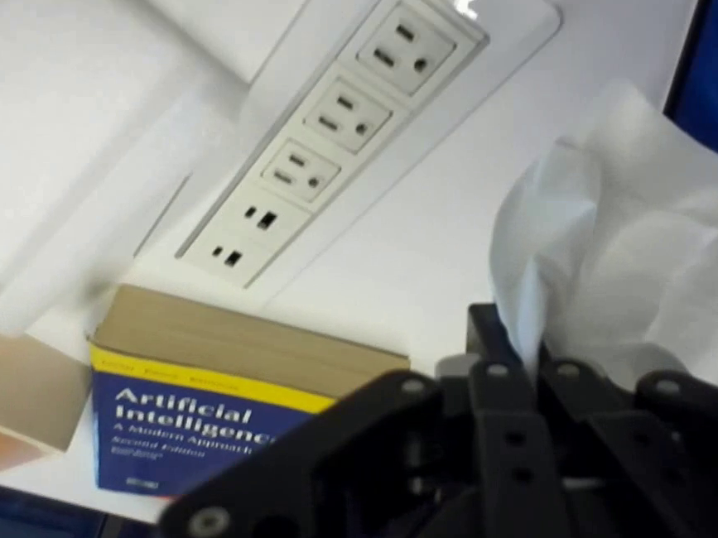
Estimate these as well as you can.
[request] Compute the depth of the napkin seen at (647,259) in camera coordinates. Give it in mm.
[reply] 154 millimeters, roughly.
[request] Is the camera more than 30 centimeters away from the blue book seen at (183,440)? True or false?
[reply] True
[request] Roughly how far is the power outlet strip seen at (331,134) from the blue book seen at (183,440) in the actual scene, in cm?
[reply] It's about 25.5 centimeters.
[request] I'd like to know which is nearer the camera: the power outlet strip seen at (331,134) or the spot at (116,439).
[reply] The power outlet strip seen at (331,134) is nearer the lens.
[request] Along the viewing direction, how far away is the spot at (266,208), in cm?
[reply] Around 30.0 centimeters.
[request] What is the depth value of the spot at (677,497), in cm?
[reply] The depth is 8.1 centimeters.
